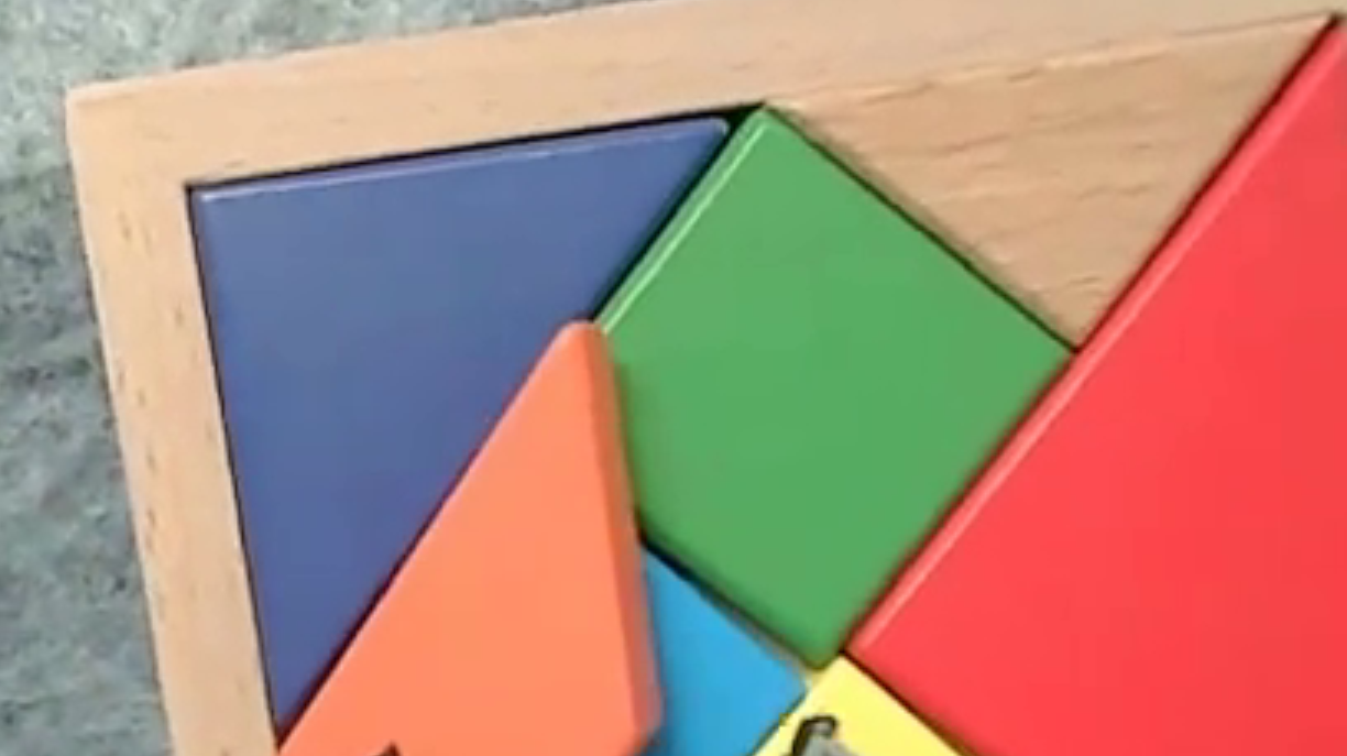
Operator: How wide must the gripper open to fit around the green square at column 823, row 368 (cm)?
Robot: 3.4 cm
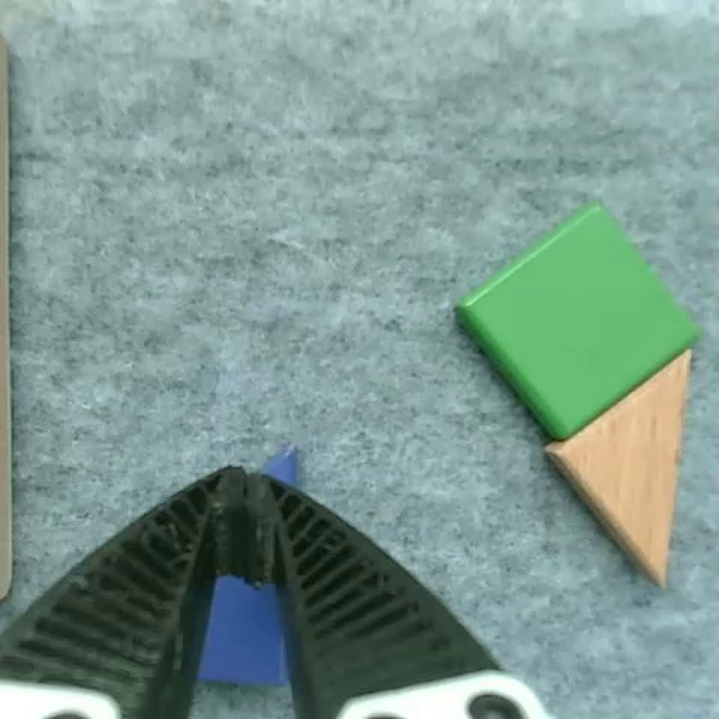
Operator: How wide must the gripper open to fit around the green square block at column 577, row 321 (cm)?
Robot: 3.6 cm
